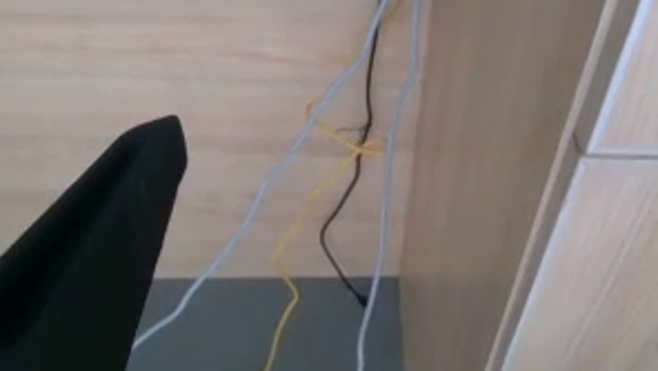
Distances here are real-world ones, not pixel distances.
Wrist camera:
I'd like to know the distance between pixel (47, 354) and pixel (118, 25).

83.4 cm

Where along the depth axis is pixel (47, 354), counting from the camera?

That's 8.6 cm.

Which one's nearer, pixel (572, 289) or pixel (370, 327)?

Should be pixel (572, 289).

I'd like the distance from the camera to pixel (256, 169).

I'd estimate 103.3 cm.

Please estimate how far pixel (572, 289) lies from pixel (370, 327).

It's about 74.0 cm.

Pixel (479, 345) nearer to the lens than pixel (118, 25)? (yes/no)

yes

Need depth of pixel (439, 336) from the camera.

Maybe 74.0 cm.

